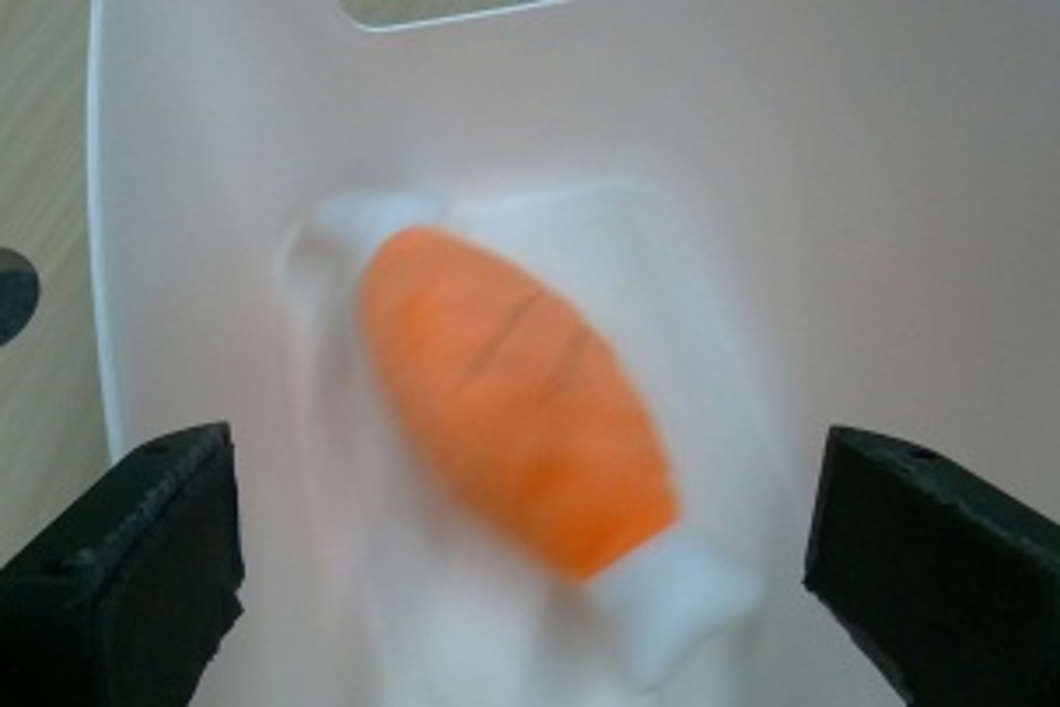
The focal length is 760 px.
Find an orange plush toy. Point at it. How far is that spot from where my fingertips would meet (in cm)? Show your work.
Where the fingertips would meet: at (527, 463), depth ≈ 11.2 cm
Orange plush toy: at (516, 407), depth ≈ 22.6 cm
Ahead = object depth - fingertip depth = 22.6 - 11.2 = 11.4 cm
Right of the fingertips ≈ 0.8 cm
Down from the fingertips ≈ -1.0 cm
Straight-line distance = √(ahead² + right² + down²) = √(11.4² + 0.8² + (-1.0)²) = 11.5 cm
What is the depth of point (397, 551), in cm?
25.3
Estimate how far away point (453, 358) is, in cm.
23.3
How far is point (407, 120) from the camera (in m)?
0.276
